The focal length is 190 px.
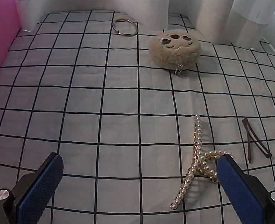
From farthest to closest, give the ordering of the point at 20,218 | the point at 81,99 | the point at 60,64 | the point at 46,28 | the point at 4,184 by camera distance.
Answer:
1. the point at 46,28
2. the point at 60,64
3. the point at 81,99
4. the point at 4,184
5. the point at 20,218

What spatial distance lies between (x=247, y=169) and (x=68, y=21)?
390mm

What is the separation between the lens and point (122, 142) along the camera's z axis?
22.2cm

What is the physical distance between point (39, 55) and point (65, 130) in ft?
0.479

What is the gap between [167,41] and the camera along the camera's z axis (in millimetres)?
259

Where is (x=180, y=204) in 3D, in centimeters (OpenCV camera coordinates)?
(4.7, 10.2, 19.1)

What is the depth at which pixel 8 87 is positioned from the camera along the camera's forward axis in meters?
0.243

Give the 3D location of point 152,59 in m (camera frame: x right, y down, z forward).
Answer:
(0.022, -0.076, 0.273)

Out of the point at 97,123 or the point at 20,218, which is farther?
the point at 97,123

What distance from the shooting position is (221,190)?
0.201 meters

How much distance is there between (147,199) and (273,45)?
0.422 meters

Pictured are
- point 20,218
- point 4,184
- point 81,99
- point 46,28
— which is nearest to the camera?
point 20,218

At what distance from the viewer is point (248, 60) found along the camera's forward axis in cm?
31.8

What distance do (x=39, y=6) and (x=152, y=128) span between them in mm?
304

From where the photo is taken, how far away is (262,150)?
0.230m

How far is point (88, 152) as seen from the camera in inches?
8.34

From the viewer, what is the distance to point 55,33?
0.304 m

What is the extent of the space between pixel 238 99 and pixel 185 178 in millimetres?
158

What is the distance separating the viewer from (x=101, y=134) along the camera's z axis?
224 millimetres

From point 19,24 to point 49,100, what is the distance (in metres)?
0.202

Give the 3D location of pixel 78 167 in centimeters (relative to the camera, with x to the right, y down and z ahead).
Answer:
(-6.5, 6.2, 20.2)

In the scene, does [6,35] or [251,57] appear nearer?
[6,35]
